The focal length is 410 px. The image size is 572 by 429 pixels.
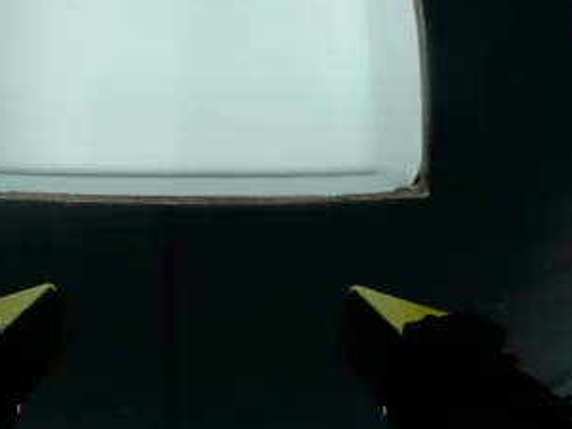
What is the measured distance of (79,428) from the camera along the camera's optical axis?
0.367 meters

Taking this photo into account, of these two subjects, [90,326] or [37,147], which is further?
[90,326]

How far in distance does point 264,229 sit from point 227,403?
0.627ft

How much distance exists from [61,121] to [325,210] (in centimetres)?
25.2

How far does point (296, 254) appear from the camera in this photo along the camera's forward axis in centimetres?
37.1

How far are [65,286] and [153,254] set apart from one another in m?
0.094

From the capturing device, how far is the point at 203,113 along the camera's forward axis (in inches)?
13.11

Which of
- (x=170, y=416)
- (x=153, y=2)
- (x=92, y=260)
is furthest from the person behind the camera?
(x=170, y=416)

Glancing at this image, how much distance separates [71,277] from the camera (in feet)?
1.102

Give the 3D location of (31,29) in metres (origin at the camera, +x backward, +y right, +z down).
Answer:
(-0.288, -0.232, -0.167)

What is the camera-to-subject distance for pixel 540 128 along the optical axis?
1.344 ft

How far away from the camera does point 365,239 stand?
382 mm

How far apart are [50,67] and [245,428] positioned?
16.45 inches

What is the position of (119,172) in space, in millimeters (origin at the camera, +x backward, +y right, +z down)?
(-327, -144, -34)

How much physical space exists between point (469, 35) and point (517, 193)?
184mm

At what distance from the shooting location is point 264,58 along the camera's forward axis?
13.20 inches

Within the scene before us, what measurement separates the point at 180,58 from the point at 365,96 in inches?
6.78

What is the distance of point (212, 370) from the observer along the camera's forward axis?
1.241ft

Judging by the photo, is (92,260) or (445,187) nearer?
(92,260)

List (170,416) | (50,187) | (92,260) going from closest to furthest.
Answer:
1. (50,187)
2. (92,260)
3. (170,416)

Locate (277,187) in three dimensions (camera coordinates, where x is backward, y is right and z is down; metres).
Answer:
(-0.280, -0.006, -0.018)

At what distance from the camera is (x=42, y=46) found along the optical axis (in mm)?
294
